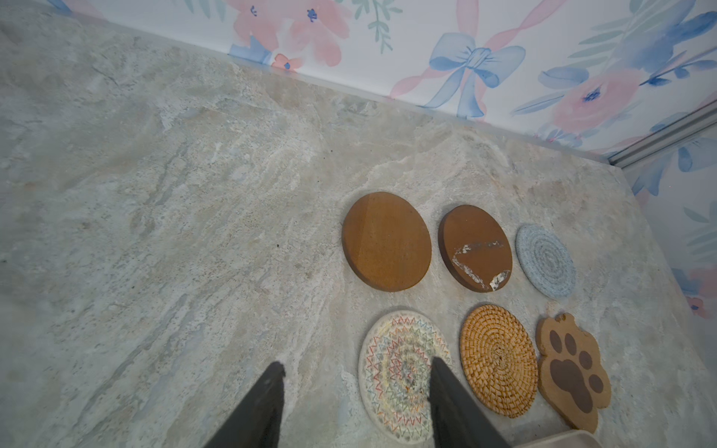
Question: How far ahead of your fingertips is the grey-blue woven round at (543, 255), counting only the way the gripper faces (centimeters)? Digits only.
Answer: 24.7

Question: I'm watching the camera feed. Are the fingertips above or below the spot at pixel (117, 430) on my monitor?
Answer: above

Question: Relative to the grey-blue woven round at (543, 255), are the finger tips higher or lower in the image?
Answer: lower

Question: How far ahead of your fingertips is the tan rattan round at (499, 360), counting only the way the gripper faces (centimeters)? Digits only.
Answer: 12.8

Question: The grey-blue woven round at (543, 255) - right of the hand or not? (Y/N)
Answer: Y

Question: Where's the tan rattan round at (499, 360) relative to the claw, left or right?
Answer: right

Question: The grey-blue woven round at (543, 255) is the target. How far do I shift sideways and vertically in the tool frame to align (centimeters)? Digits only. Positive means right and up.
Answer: 28.3, -10.8

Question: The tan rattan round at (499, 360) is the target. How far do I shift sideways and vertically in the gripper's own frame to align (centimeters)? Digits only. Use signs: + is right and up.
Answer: 16.7, -16.1

